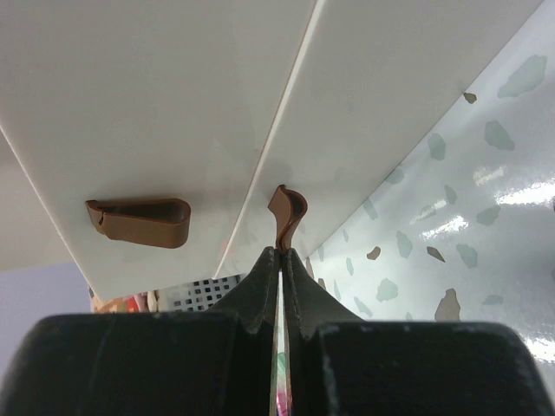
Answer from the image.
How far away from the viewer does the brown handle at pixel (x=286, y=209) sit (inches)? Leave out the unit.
6.0

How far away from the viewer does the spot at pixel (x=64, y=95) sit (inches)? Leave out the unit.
3.2

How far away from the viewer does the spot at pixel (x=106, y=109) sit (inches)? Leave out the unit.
3.5

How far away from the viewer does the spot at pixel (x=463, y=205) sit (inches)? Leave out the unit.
5.5

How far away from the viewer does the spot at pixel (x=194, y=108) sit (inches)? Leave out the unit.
3.9

